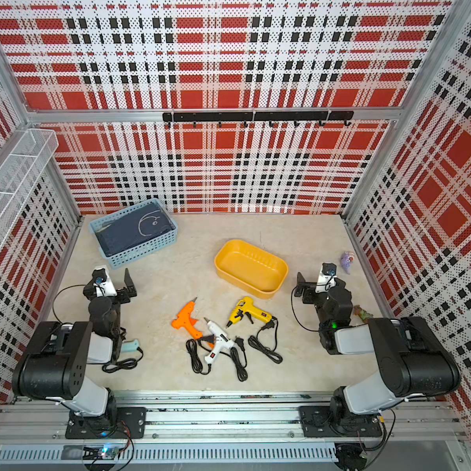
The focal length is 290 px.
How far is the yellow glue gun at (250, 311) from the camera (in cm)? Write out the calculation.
Real span ≈ 9.3 cm
Opposite edges: (249, 297), (252, 325)
Apparent span = √((252 − 249)² + (325 − 297)²) = 28 px
Depth = focal length × real span / apparent span = 290 × 9.3 / 28 = 96.3 cm
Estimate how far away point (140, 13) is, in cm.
72.6
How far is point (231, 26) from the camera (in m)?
0.75
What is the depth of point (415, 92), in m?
0.85
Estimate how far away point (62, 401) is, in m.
0.51
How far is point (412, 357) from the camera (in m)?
0.47
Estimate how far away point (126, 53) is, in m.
0.80
